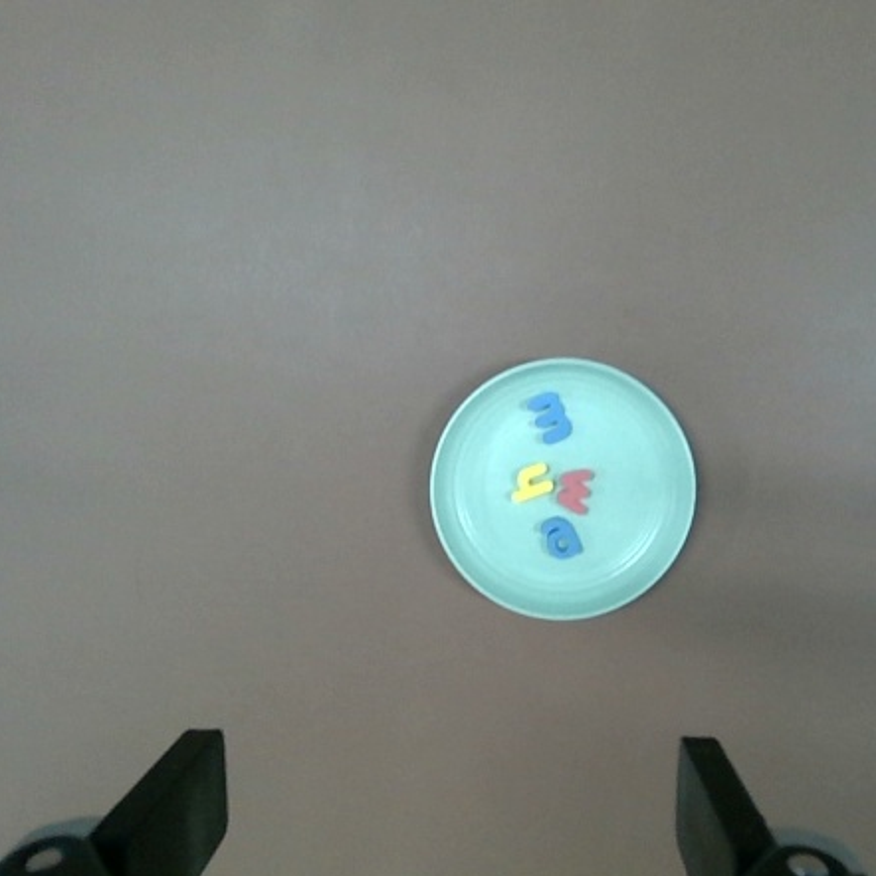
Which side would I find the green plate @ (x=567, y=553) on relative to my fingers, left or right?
My answer: right.
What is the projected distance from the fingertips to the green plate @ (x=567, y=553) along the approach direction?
Approximately 44.0 cm.
